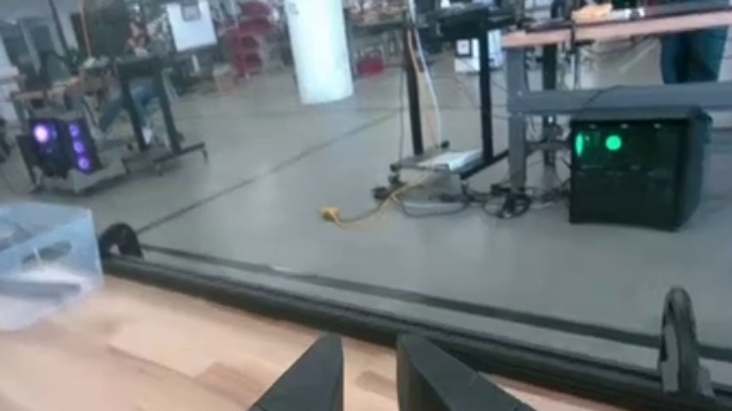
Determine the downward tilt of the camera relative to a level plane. 20 deg
